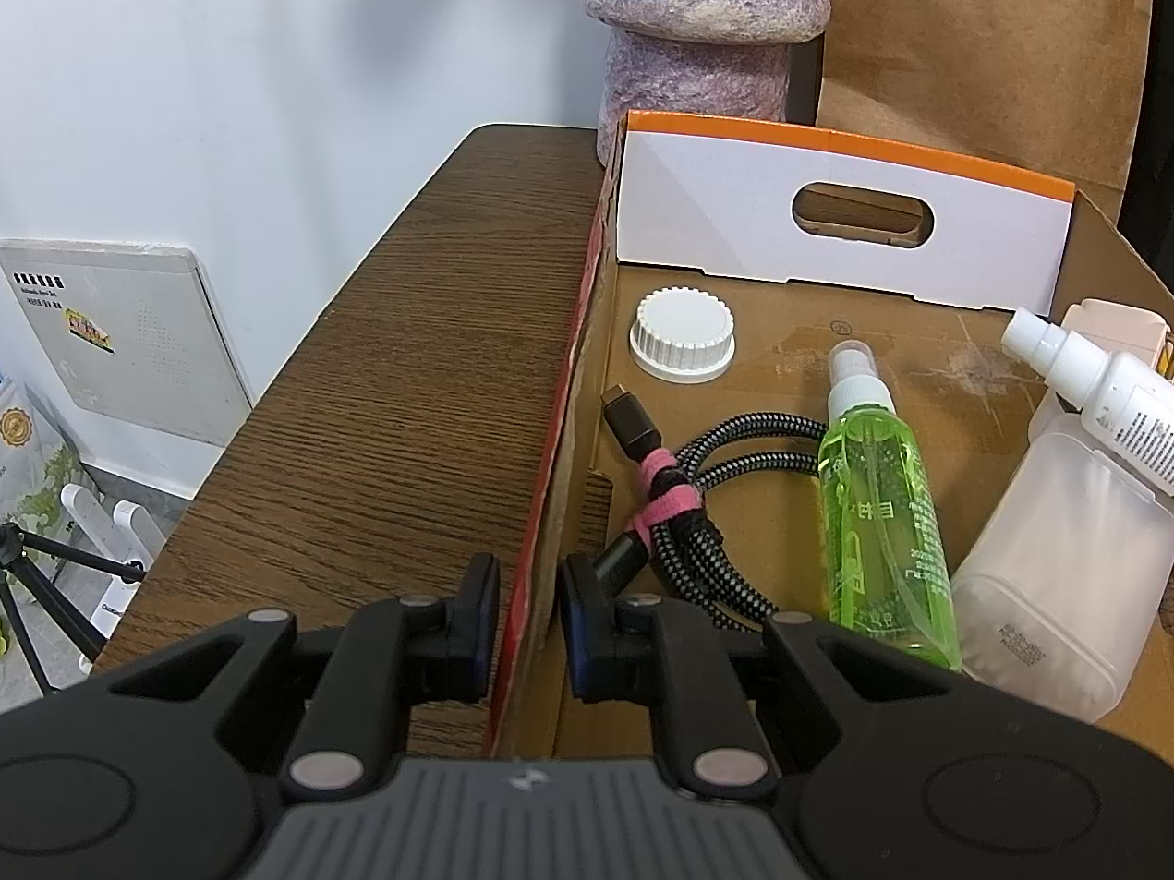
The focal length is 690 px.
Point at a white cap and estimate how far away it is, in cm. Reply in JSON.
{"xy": [681, 336], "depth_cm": 24.5}
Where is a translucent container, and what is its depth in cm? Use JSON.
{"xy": [1061, 577], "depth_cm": 13.1}
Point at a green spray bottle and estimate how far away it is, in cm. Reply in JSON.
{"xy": [885, 522], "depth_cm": 16.4}
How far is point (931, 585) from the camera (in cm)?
14.8
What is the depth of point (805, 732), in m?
0.07
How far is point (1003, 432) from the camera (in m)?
0.22
